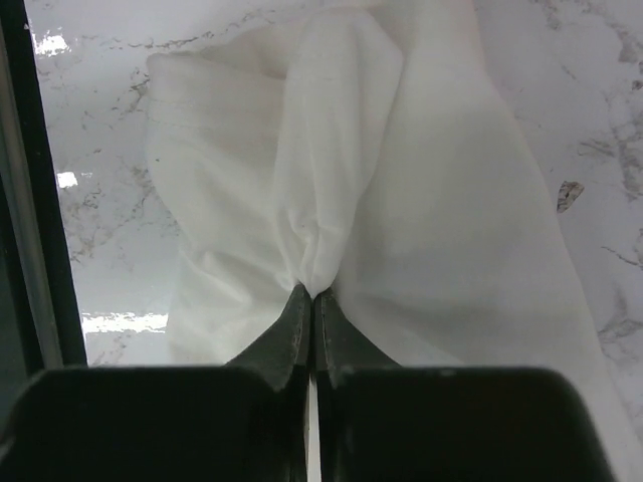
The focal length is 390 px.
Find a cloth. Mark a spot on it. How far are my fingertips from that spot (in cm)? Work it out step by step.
Where the fingertips would meet: at (314, 297), depth ≈ 14.9 cm
Cloth: at (345, 146), depth ≈ 14.0 cm
Ahead = object depth - fingertip depth = 14.0 - 14.9 = -0.9 cm
Right of the fingertips ≈ 1.1 cm
Down from the fingertips ≈ -5.5 cm
Straight-line distance = √(ahead² + right² + down²) = √((-0.9)² + 1.1² + (-5.5)²) = 5.7 cm
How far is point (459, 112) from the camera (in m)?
0.134
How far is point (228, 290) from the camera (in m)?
0.165
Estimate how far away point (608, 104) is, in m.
0.124
